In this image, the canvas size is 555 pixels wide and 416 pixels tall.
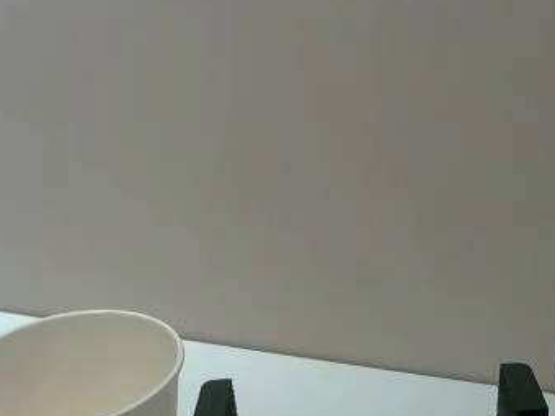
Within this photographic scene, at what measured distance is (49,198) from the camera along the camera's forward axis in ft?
1.604

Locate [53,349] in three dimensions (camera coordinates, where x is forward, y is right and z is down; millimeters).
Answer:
(293, -97, 62)

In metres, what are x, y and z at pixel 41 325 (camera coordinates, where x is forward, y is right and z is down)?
(0.292, -0.101, 0.051)

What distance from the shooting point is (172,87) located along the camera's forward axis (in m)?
0.420

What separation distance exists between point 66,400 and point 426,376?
0.231 m

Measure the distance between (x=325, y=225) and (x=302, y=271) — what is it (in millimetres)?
40

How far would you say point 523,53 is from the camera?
337 millimetres

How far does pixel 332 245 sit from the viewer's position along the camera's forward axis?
42.3 centimetres

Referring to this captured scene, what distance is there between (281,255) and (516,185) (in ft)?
0.533

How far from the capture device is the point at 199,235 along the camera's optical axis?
457 millimetres

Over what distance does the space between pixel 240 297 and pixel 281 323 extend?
1.36 inches

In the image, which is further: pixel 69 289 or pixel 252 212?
pixel 69 289

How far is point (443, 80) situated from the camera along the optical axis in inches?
14.09

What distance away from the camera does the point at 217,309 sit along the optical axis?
0.476 meters

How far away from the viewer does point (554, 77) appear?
336 millimetres

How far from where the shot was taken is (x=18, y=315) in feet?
1.715

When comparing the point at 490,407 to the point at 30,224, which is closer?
the point at 490,407

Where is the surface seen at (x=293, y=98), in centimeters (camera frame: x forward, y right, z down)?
(39.4, 1.0, -6.7)

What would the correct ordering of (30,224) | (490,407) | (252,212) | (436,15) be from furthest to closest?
(30,224) → (252,212) → (490,407) → (436,15)

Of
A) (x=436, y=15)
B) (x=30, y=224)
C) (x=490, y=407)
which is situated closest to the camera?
(x=436, y=15)

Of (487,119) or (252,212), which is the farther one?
(252,212)

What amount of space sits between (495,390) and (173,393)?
9.19 inches

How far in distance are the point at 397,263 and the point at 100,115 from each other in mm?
222
